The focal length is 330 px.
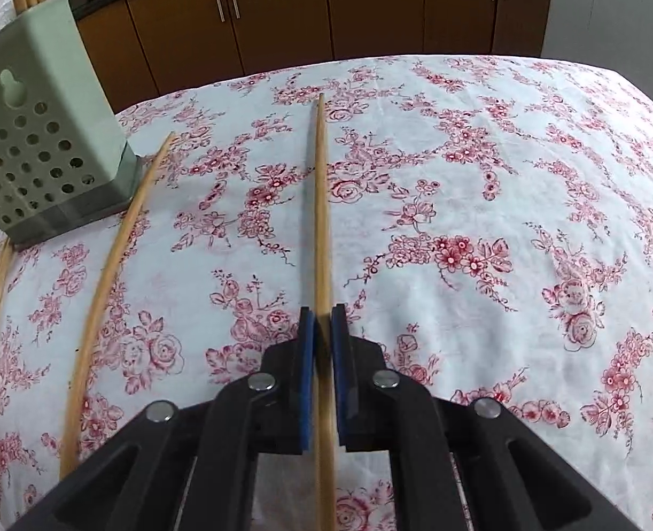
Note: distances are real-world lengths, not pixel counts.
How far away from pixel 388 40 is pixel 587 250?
4.530 ft

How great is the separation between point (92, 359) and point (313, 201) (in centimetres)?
14.4

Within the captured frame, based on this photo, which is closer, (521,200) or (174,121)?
(521,200)

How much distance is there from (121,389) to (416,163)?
0.20m

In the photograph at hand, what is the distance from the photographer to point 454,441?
0.07 meters

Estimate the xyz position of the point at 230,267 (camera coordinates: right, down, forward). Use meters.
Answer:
(-0.046, 0.001, 0.154)

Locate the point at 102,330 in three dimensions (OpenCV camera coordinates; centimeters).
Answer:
(-11.4, 3.6, 13.7)

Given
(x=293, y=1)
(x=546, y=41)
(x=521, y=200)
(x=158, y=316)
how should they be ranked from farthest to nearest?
(x=546, y=41) → (x=293, y=1) → (x=521, y=200) → (x=158, y=316)

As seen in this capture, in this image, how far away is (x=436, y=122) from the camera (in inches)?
8.20

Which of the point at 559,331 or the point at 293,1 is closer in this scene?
the point at 559,331

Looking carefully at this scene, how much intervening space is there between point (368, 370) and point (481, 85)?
0.912 feet

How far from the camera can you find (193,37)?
96.1 centimetres

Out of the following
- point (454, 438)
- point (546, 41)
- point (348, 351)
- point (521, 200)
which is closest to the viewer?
point (454, 438)

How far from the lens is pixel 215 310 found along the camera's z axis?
5.56 inches

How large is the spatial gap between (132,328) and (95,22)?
138.3 cm

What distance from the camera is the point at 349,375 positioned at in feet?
0.28

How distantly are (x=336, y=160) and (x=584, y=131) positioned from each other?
0.22m

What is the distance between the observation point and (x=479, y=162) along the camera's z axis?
183 millimetres

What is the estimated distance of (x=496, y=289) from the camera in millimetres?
135

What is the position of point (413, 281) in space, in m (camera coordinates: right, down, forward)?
(0.038, 0.007, 0.142)

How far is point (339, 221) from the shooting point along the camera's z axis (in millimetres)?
165

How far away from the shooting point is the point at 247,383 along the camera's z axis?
8.0 cm

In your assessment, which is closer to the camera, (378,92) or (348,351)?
(348,351)
